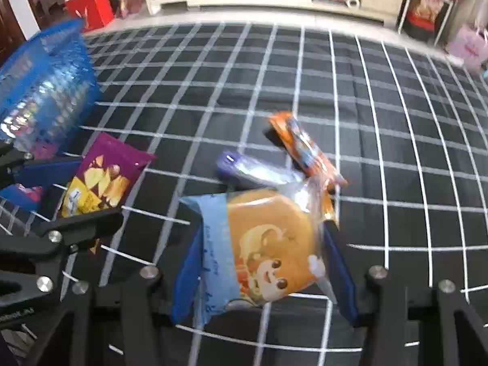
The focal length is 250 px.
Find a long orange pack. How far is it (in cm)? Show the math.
Location: (301, 147)
Edge pixels: (295, 161), (315, 144)
Span in the image = √((315 - 295)² + (161 - 144)²) = 26 px
Real span ≈ 2.5 cm
Distance from the camera = focal length · real span / span in the image = 250 · 2.5 / 26 = 24.0 cm
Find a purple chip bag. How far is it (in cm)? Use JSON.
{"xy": [112, 165], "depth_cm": 13.6}
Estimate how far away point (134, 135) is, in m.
0.271
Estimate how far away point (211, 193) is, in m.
0.230
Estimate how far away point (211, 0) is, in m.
1.344
